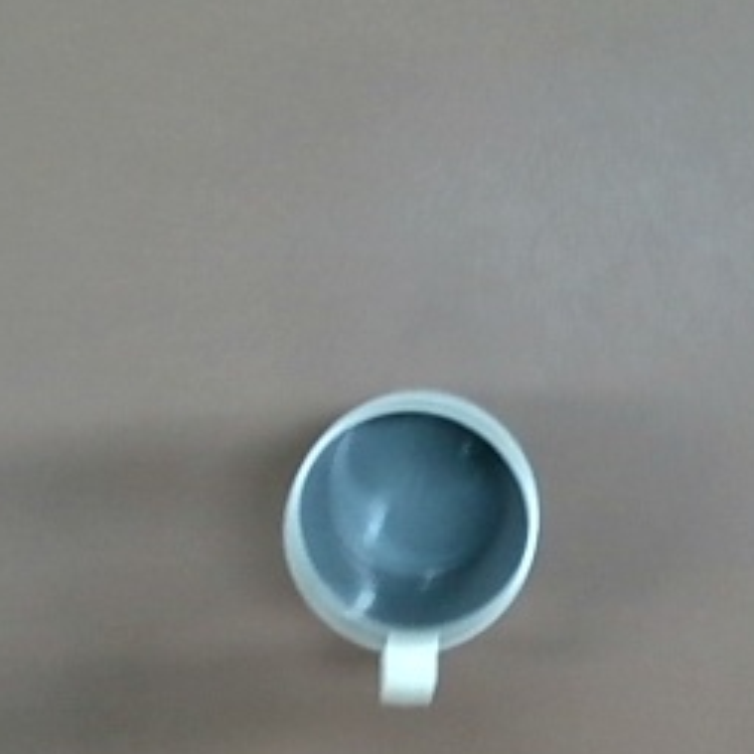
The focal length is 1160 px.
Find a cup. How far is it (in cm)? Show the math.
Position in the image: (409, 526)
Edges: (330, 624), (497, 421)
Size in pixels = √((497 − 330)² + (624 − 421)²) = 263 px
Real size ≈ 9.8 cm
Distance from the camera = focal length × real size ÷ size in pixels = 1160 × 9.8 ÷ 263 = 43.2 cm
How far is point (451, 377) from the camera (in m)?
0.462
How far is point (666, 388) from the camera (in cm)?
46.1
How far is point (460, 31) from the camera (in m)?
0.437
